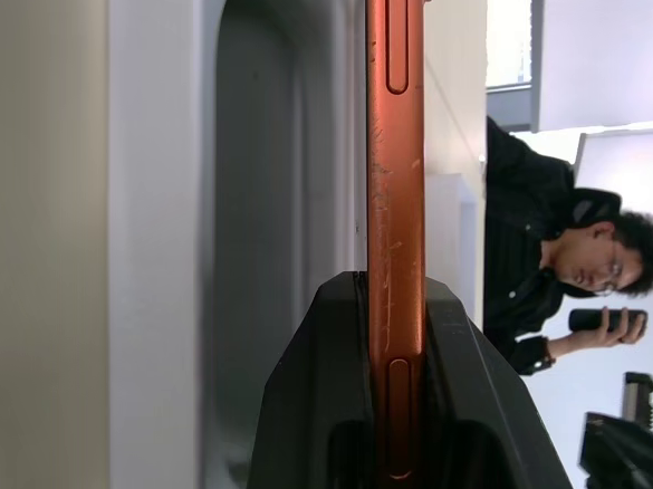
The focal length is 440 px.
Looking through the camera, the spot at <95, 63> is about 8.3cm away.
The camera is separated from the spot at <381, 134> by 6.4cm.
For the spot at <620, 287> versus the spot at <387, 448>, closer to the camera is the spot at <387, 448>.
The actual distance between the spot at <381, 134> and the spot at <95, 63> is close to 5.8cm.
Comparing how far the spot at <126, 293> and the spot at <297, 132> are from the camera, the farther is the spot at <297, 132>.
